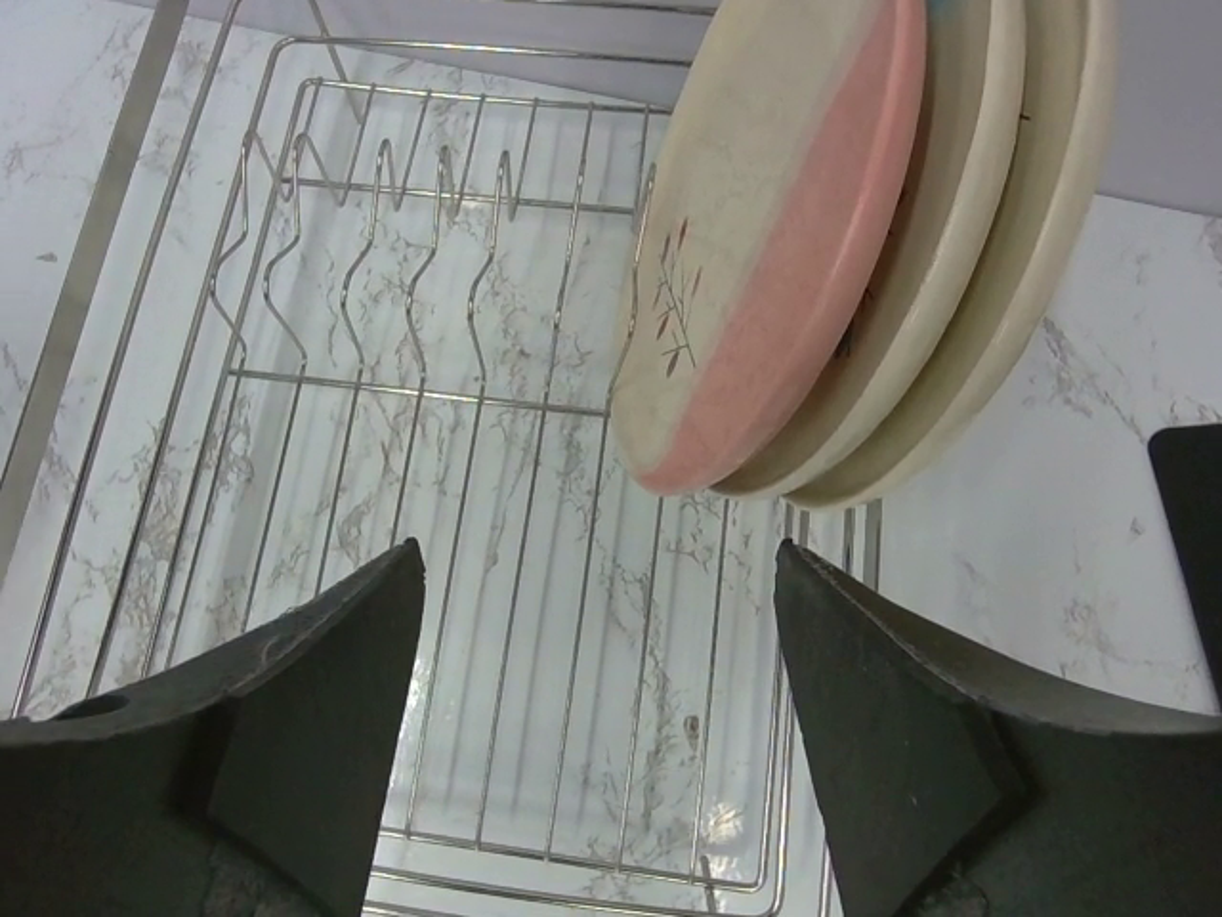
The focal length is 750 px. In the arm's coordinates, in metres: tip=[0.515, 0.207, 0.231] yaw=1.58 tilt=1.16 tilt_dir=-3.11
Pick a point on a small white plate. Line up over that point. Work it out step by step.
Small white plate: at (1072, 37)
Spot straight below the gripper: (623, 634)
Offset right in the image ≈ 0.113 m
Offset up in the image ≈ 0.121 m
Image right, in the arm's axes = (cos(yaw), sin(yaw)) = (cos(1.58), sin(1.58)) = (-0.009, 1.000)
Image up, in the arm's axes = (-sin(yaw), cos(yaw)) = (-1.000, -0.009)
Move = offset right * image right + offset up * image up = 0.113 * (-0.009, 1.000) + 0.121 * (-1.000, -0.009) = (-0.122, 0.112) m
New position = tip + move = (0.515, 0.207) + (-0.122, 0.112) = (0.393, 0.319) m
Distance to move = sqrt((-0.122)^2 + 0.112^2) = 0.166 m
Lined up before moving (within 0.02 m)? 0.166 >= 0.02, so no
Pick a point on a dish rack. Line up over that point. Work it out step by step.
Dish rack: at (384, 363)
Spot straight below the gripper: (623, 634)
Offset right in the image ≈ -0.123 m
Offset up in the image ≈ 0.139 m
Image right, in the arm's axes = (cos(yaw), sin(yaw)) = (cos(1.58), sin(1.58)) = (-0.009, 1.000)
Image up, in the arm's axes = (-sin(yaw), cos(yaw)) = (-1.000, -0.009)
Move = offset right * image right + offset up * image up = -0.123 * (-0.009, 1.000) + 0.139 * (-1.000, -0.009) = (-0.138, -0.124) m
New position = tip + move = (0.515, 0.207) + (-0.138, -0.124) = (0.377, 0.083) m
Distance to move = sqrt((-0.138)^2 + (-0.124)^2) = 0.186 m
Lined up before moving (within 0.02 m)? 0.186 >= 0.02, so no
